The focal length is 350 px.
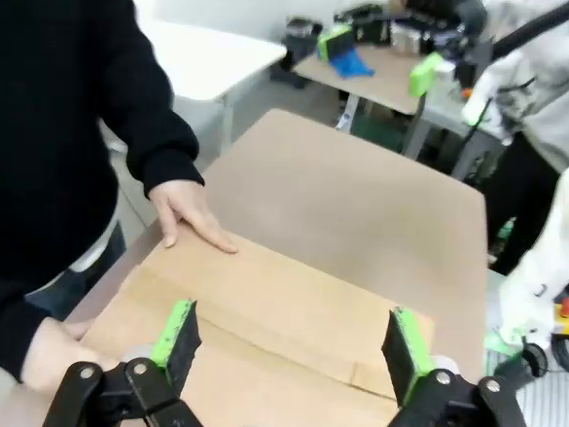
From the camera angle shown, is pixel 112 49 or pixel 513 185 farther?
pixel 513 185

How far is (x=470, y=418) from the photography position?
3.28 inches

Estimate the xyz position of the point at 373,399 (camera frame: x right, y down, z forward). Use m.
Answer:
(0.092, 0.190, 0.321)

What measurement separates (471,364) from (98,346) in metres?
0.524

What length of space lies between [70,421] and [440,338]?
0.544 meters

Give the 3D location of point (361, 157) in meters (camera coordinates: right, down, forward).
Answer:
(0.178, -0.131, 0.798)

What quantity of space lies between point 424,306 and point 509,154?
2.672ft

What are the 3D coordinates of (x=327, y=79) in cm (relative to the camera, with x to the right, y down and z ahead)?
(19.1, -59.5, 148.3)

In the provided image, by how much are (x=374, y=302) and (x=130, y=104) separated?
0.410m

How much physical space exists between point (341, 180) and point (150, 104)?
419 millimetres

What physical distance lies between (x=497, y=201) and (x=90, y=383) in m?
1.299

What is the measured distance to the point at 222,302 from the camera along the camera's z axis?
377mm

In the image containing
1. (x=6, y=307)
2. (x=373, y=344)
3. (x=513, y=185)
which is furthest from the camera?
(x=513, y=185)

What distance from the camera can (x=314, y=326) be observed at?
0.373 m

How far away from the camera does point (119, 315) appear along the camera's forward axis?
34.1cm

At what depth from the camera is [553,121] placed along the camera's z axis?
762 millimetres

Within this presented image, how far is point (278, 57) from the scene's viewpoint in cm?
118.6

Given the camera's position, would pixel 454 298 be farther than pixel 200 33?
No

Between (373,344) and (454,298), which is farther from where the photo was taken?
(454,298)

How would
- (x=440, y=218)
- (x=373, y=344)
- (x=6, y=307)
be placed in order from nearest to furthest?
1. (x=6, y=307)
2. (x=373, y=344)
3. (x=440, y=218)

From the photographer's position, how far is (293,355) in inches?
13.59

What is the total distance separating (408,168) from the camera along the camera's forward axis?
2.611 ft

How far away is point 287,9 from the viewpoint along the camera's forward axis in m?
2.624
